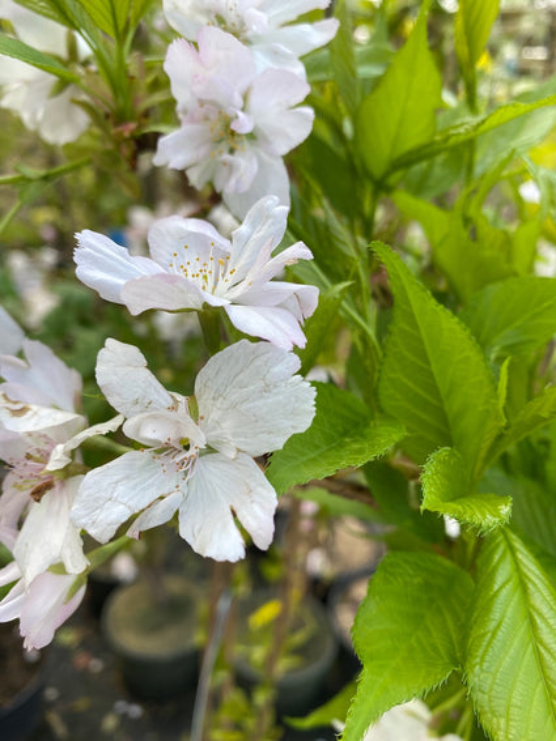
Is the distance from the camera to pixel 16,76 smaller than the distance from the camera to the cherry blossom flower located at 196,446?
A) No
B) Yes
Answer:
A
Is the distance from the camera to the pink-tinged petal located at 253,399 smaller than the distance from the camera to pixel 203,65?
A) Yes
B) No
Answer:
A
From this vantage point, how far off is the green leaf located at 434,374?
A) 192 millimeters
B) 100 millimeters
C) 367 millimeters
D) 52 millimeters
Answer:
A
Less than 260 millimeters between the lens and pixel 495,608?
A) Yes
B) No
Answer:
A
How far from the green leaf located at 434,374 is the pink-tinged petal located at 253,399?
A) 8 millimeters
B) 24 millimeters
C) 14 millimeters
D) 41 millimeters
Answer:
D
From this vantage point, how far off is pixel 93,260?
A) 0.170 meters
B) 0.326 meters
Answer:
A
